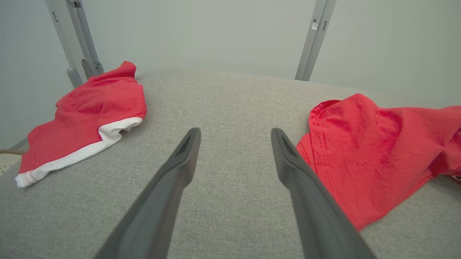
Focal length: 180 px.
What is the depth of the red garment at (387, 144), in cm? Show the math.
Real span ≈ 14.9 cm
Opposite edges: (360, 94), (414, 192)
Span in pixels = √((414 - 360)² + (192 - 94)²) = 112 px
Depth = focal length · real span / span in pixels = 180 · 14.9 / 112 = 23.9 cm
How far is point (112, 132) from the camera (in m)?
0.237
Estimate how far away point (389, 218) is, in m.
0.188
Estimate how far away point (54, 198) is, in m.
0.182
